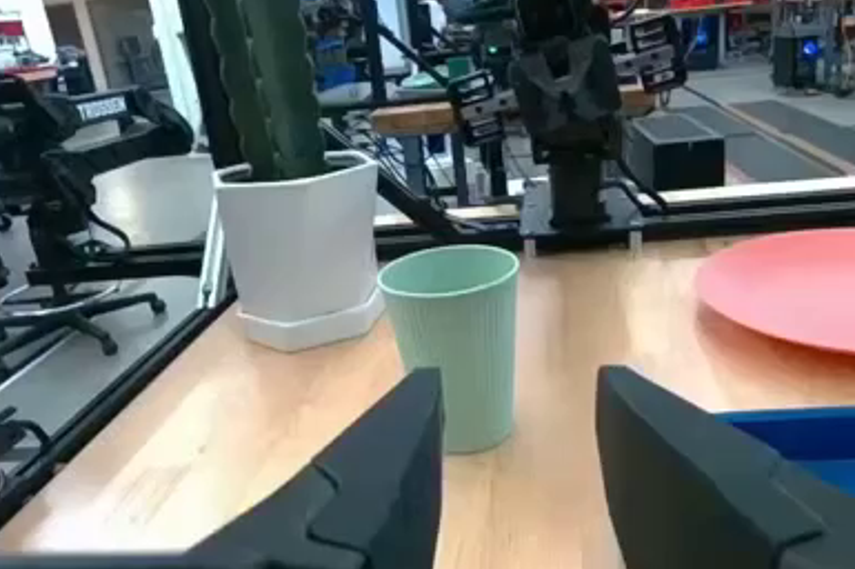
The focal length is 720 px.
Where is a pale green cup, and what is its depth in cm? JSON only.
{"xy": [469, 294], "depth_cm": 37.5}
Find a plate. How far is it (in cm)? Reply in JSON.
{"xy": [853, 290], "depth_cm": 56.9}
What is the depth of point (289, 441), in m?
0.458
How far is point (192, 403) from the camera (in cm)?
52.3
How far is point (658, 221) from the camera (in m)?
0.750
